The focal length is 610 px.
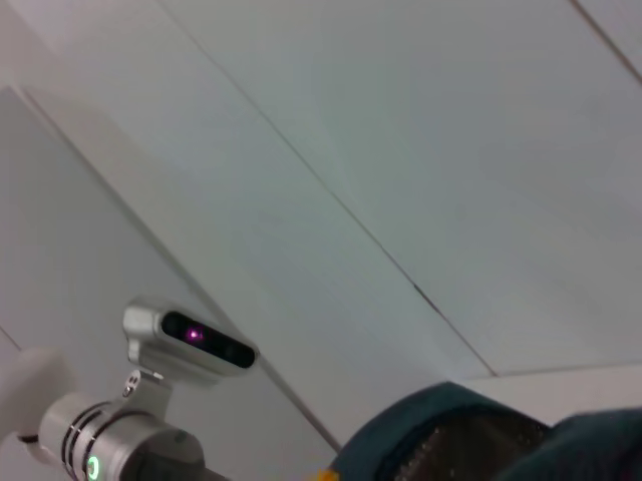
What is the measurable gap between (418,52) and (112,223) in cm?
108.8

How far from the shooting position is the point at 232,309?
4.346ft

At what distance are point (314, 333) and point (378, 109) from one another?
546mm

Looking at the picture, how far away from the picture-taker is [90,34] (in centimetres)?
87.7

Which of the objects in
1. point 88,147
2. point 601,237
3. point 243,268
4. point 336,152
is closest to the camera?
point 601,237

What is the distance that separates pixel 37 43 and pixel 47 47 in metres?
0.071

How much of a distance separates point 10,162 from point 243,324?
2.118 feet

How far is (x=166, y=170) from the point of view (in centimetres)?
102.1

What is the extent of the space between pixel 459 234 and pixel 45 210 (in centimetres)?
110.6

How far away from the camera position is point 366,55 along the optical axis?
1.727 feet

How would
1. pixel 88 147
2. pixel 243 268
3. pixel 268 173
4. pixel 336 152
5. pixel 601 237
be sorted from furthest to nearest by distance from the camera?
pixel 88 147 > pixel 243 268 > pixel 268 173 > pixel 336 152 > pixel 601 237

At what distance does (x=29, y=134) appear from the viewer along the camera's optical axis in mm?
1408

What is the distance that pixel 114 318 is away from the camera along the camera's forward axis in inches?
54.47

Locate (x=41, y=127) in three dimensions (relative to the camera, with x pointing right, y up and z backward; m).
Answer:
(-0.658, 0.264, -1.410)

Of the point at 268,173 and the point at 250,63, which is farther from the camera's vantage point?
the point at 268,173

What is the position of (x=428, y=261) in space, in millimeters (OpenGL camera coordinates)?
(109, -20, -657)

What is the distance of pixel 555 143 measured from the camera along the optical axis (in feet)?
1.497

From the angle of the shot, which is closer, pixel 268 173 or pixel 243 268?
pixel 268 173

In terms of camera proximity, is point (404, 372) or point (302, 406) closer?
point (404, 372)

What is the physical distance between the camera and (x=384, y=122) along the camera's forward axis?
22.22 inches

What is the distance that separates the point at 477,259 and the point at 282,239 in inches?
13.63

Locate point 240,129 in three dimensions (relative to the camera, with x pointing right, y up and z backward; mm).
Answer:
(-109, 140, -754)

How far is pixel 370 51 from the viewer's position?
52.1 cm
